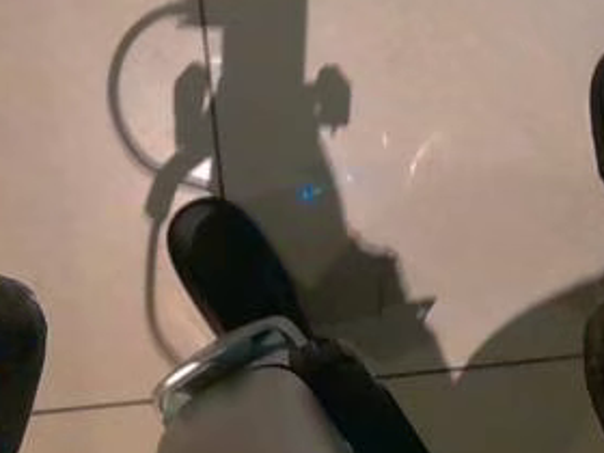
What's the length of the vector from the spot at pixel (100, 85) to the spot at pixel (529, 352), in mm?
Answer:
364
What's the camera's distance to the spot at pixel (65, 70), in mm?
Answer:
597
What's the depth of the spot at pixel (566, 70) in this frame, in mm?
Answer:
620
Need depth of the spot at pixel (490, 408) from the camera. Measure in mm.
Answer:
657
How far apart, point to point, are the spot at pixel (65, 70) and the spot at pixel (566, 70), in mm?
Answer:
346
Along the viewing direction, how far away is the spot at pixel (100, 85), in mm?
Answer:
600
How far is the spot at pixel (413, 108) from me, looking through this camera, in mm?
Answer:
619
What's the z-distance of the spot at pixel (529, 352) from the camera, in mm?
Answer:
653
